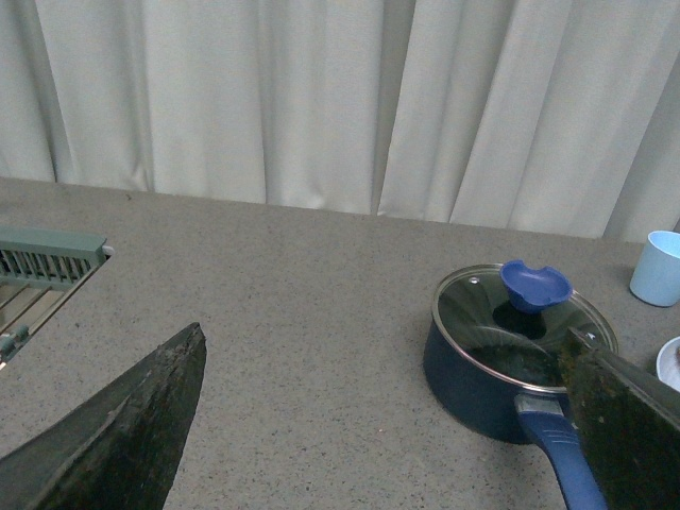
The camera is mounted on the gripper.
How much distance separates the camera from the surface at (238, 81) in mm? Digits only.

639

Could you tell me how far apart the green dish rack at pixel (43, 272) and the surface at (350, 259) really are in mm? Digits only.

465

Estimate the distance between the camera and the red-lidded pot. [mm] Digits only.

not in view

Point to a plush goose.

plush goose not found

Is the surface at (197, 47) out past 1000 millimetres from the camera? True or false?

false

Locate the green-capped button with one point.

green-capped button not visible

